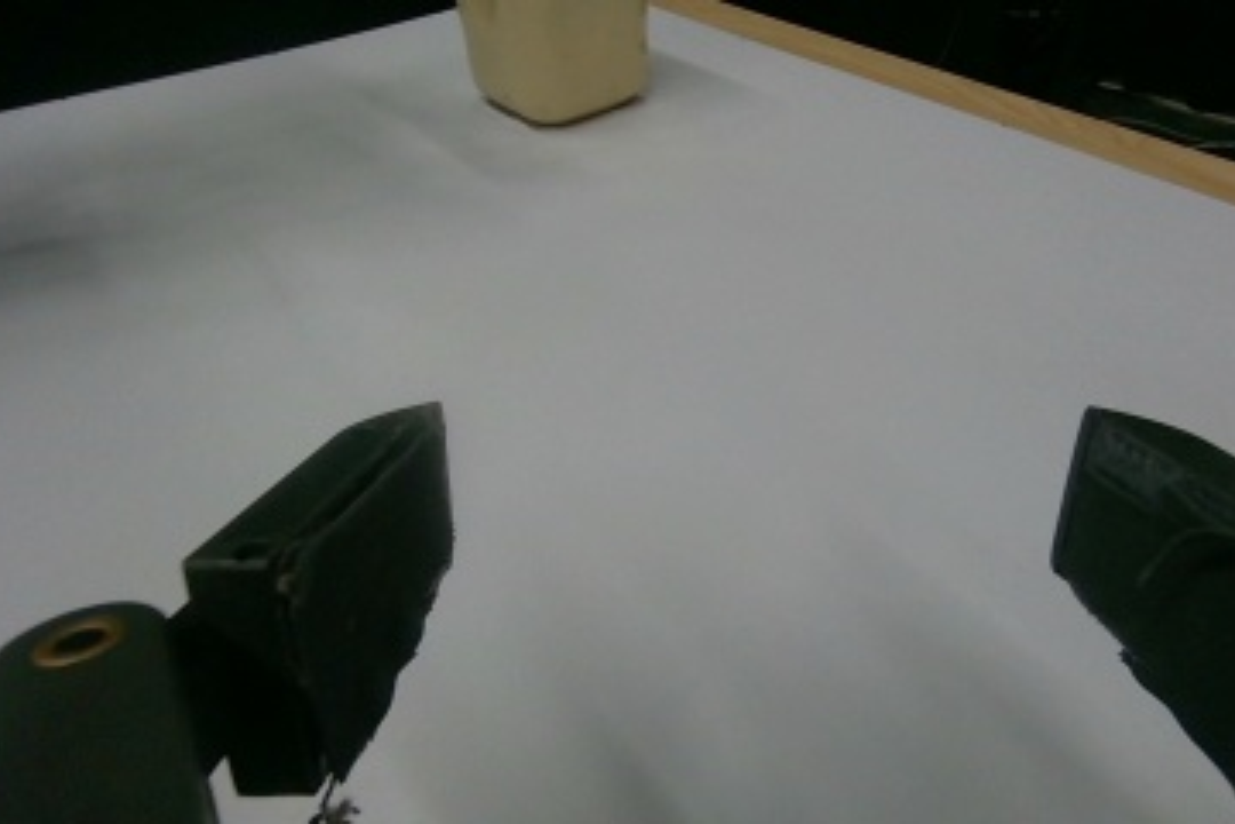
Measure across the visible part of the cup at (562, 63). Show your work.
Real size ≈ 9.8 cm
Opposite edges: (471, 63), (650, 63)
Apparent size = 650 - 471 = 179 px
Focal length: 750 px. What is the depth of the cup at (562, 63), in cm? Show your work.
Distance from the camera = focal length * real size / apparent size = 750 * 9.8 / 179 = 41.1 cm
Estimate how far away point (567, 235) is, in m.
0.327
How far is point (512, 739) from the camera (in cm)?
17.1
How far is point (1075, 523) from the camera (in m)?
0.090
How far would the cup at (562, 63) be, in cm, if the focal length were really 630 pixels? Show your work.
Distance from the camera = focal length * real size / apparent size = 630 * 9.8 / 179 = 34.5 cm
